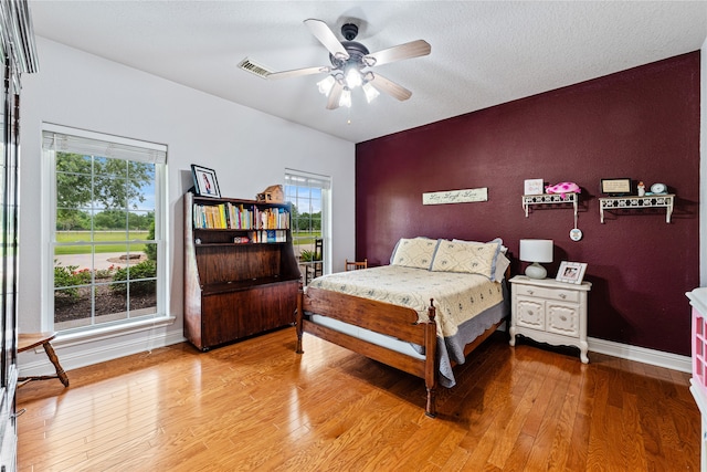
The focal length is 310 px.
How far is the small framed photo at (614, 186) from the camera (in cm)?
286.0
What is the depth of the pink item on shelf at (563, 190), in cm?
315.8
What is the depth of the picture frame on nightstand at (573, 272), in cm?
298.0
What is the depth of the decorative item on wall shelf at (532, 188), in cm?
341.8
